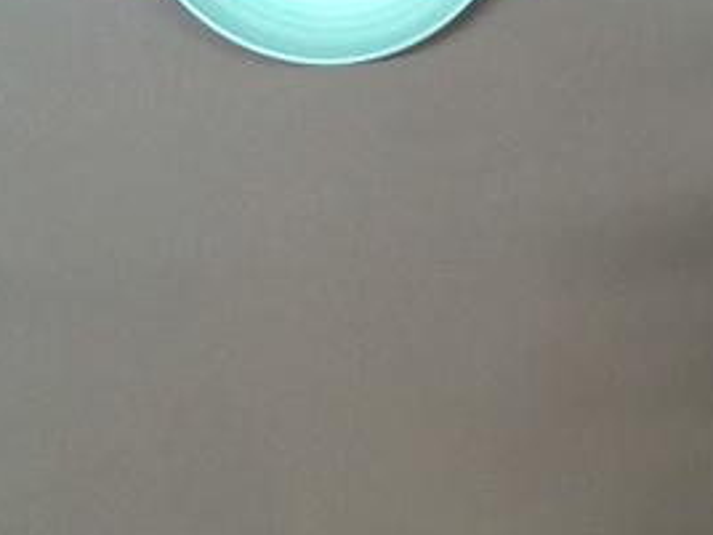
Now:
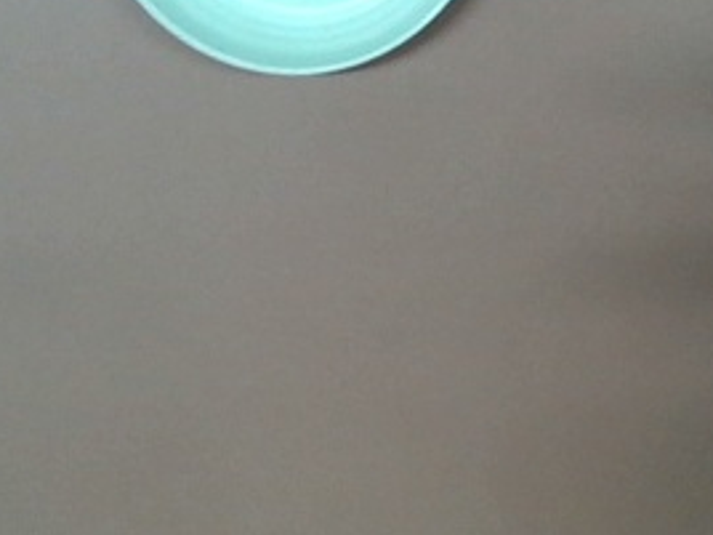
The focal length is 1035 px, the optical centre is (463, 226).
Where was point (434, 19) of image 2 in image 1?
[470, 4]
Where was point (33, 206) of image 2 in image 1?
[75, 205]
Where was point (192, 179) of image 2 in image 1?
[233, 173]
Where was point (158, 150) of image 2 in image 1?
[197, 145]
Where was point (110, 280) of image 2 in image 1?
[154, 277]
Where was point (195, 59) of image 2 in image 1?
[232, 53]
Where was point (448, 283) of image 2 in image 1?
[490, 266]
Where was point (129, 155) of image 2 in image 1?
[168, 151]
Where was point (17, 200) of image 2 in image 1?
[58, 201]
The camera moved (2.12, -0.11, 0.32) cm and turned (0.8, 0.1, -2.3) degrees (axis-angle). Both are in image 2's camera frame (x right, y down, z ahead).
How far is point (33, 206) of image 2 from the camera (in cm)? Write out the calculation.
Same point in image 1: (75, 205)
Lens distortion: small
Corrected for the turn = (75, 205) rotated by (-0.8, -0.1, 2.3) degrees = (74, 204)
Shift in x = 74 − 33 = 41 px
Pixels from centre = 74 − 463 = -389 px
Depth = (focal length × move right − pixels from centre × move ahead) ÷ shift = (1035 × 2.12 − (-389) × 0.32) ÷ 41 = (2194.2 − (-124.48)) ÷ 41 = 2318.68 ÷ 41 = 56.6 cm
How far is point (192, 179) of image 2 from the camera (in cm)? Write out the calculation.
Same point in image 1: (233, 173)
Lens distortion: small
Corrected for the turn = (233, 173) rotated by (-0.8, -0.1, 2.3) degrees = (233, 178)
Shift in x = 233 − 192 = 41 px
Pixels from centre = 233 − 463 = -230 px
Depth = (focal length × move right − pixels from centre × move ahead) ÷ shift = (1035 × 2.12 − (-230) × 0.32) ÷ 41 = (2194.2 − (-73.6)) ÷ 41 = 2267.8 ÷ 41 = 55.3 cm
